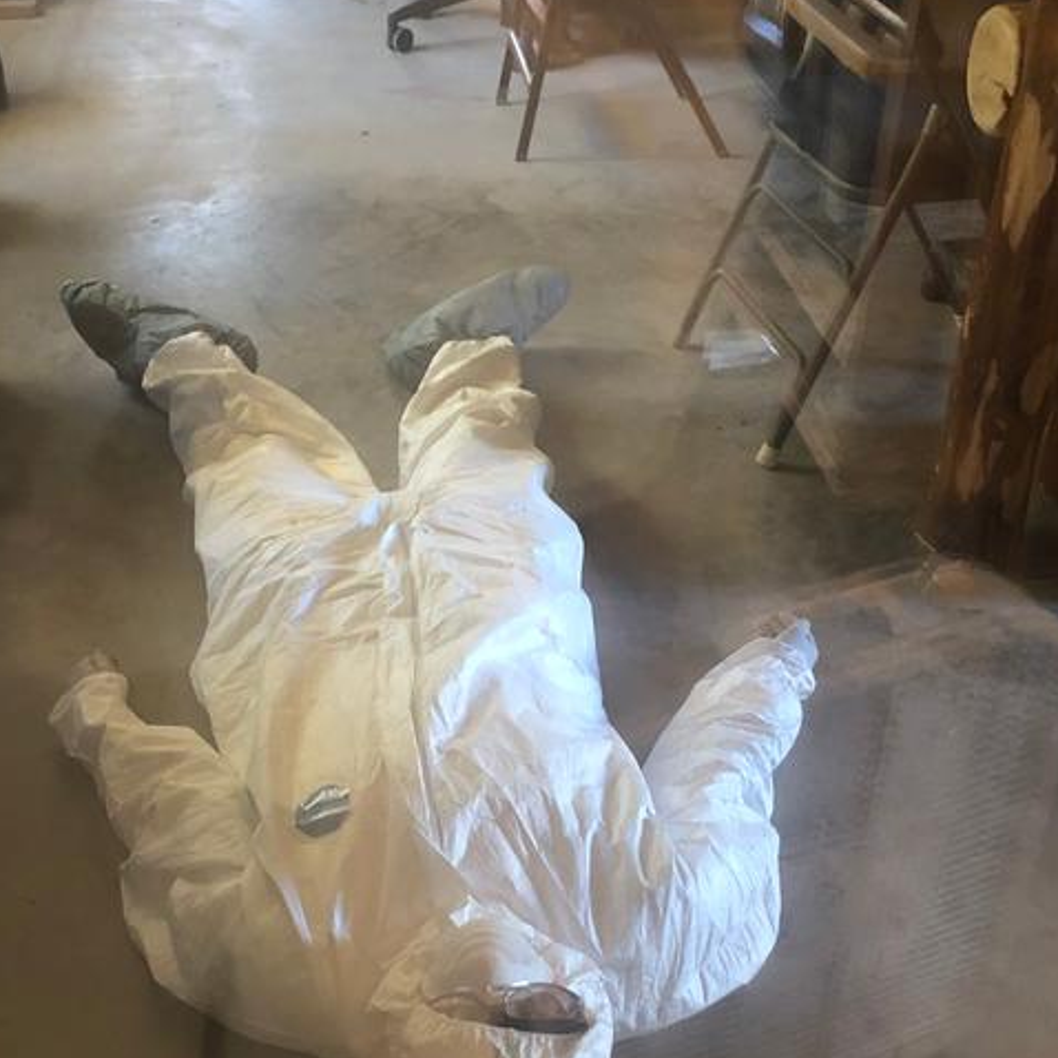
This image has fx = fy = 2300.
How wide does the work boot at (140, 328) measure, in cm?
Maybe 12.6 cm.
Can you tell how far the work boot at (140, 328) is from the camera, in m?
3.322 m, roughly.
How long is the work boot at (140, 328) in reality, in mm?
It measures roughly 289 mm.
